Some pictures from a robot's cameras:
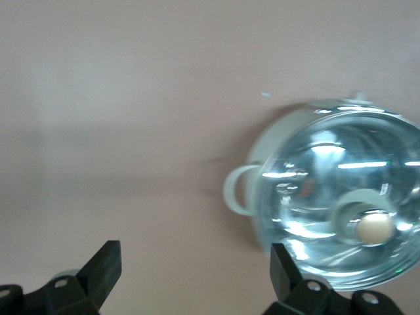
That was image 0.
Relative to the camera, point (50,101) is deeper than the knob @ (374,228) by 6.7 inches.
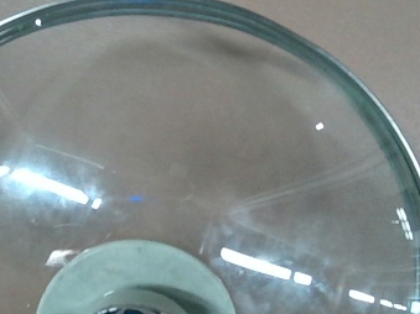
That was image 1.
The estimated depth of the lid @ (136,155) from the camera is 9.6 inches.
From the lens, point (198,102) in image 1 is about 9.5 inches away.
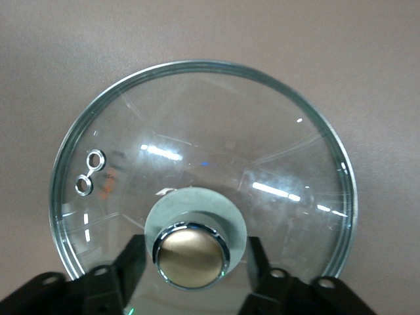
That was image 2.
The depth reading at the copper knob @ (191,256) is 5.4 inches.
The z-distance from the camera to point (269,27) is 7.1 inches.
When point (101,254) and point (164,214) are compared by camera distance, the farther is point (101,254).
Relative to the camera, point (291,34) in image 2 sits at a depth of 7.1 inches.
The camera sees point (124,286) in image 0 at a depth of 20.4 inches.
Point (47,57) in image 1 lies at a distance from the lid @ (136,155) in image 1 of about 2.6 inches.
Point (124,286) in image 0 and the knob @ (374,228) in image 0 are 18.5 inches apart.
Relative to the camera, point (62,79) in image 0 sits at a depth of 17.0 inches.
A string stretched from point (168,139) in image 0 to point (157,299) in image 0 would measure 13.2 inches.
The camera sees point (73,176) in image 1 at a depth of 9.4 inches.
